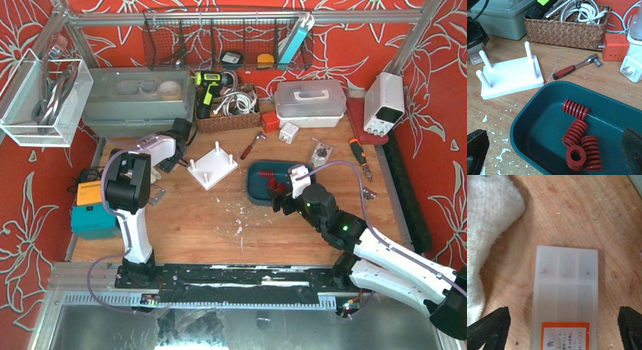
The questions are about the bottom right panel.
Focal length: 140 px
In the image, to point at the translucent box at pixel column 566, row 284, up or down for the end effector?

up

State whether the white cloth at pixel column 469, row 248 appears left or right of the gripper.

left

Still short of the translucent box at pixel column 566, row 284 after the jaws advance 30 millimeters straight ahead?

nope

